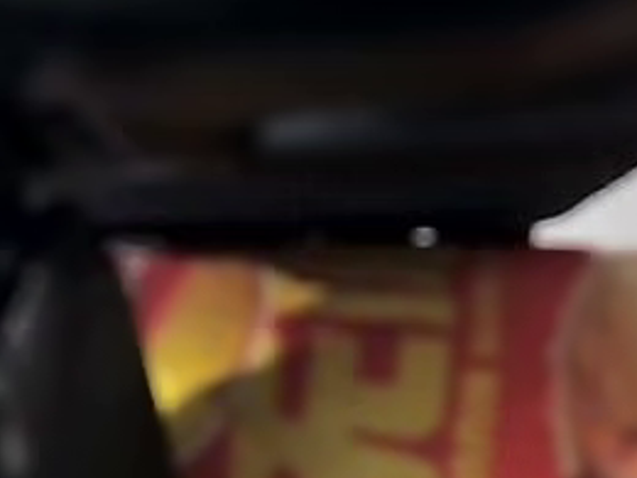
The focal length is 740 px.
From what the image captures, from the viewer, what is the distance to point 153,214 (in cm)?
7.3

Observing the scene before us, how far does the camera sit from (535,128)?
5.6cm

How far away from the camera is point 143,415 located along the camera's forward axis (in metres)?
0.069

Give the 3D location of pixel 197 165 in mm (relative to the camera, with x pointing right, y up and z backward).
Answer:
(-9, 5, -60)

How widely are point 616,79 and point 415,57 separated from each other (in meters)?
0.015

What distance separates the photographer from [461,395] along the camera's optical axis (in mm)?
74

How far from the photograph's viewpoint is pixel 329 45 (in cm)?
4.8

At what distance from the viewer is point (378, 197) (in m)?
0.068

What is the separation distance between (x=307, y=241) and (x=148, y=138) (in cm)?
3.0

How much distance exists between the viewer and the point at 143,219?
0.074 meters

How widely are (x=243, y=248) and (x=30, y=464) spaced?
3.9 centimetres

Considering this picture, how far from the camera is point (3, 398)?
0.052m

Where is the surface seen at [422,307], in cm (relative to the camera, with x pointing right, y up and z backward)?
(1.1, -0.7, -7.9)

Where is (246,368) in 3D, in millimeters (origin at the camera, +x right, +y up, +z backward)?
(-8, -14, -79)

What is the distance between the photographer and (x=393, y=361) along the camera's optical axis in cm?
7.7

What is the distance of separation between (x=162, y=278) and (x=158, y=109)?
0.141 feet
